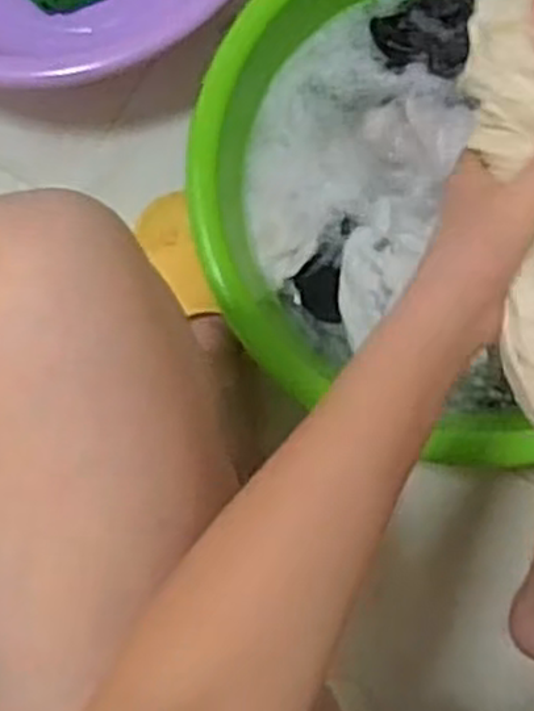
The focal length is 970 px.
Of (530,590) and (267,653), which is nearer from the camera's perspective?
(267,653)

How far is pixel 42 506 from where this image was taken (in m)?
0.416

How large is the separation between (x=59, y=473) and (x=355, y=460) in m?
0.126

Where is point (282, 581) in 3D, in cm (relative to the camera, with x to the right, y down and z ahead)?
(0.6, 9.0, 40.8)

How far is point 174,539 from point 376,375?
11.4cm

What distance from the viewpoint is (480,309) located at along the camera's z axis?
465 millimetres

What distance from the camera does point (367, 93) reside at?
0.823m

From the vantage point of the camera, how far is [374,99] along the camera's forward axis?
0.825 meters

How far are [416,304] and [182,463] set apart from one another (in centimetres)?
13.0

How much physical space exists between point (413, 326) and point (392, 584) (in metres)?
0.464

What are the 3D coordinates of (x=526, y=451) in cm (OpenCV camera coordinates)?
(19.3, 7.0, 73.3)

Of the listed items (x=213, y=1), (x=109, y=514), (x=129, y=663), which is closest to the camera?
(x=129, y=663)

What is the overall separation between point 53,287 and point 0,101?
575mm

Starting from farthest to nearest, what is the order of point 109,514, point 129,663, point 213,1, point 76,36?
point 76,36 → point 213,1 → point 109,514 → point 129,663

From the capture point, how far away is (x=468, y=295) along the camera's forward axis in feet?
1.507

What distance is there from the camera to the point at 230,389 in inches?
31.69

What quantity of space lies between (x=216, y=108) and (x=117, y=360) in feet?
1.287

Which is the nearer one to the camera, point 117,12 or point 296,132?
point 296,132

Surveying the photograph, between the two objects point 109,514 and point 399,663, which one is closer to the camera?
point 109,514

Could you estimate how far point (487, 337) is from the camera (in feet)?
1.569

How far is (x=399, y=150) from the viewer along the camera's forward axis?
832mm

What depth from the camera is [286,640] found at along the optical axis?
0.405 meters

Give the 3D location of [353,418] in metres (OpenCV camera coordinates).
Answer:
(0.038, 0.027, 0.437)
